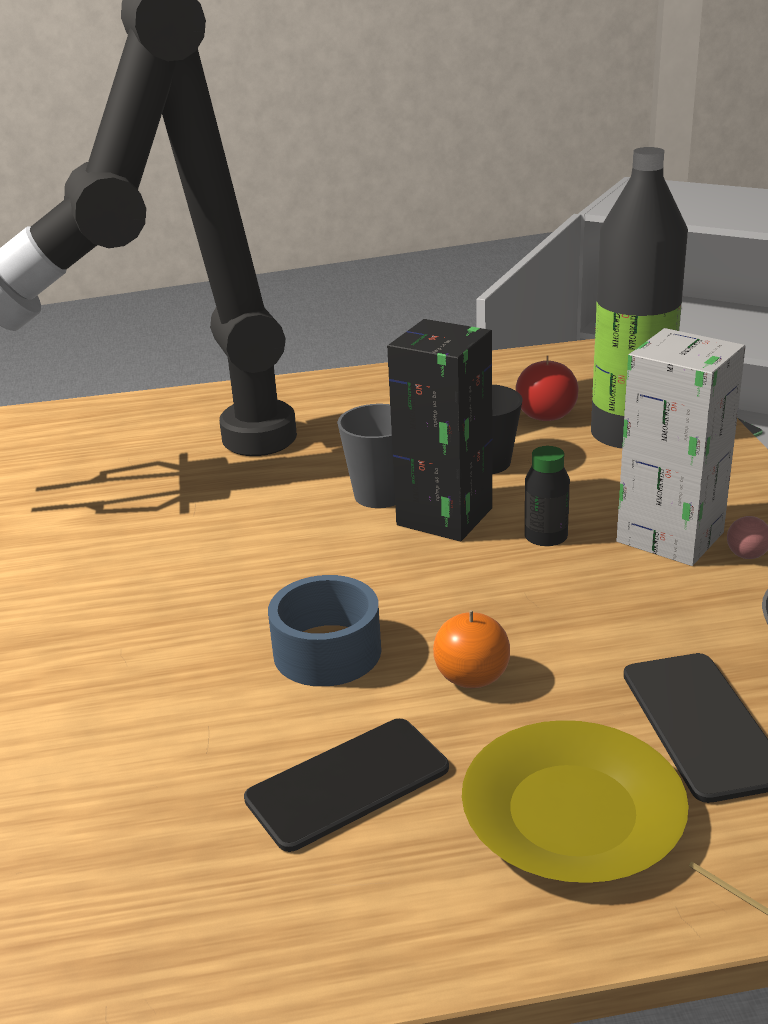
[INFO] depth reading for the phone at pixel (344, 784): 846 millimetres
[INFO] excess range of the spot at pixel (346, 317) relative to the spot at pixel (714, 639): 3114 millimetres
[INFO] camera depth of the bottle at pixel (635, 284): 1183 millimetres
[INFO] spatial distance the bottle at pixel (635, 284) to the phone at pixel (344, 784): 614 millimetres
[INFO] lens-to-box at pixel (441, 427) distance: 1079 millimetres
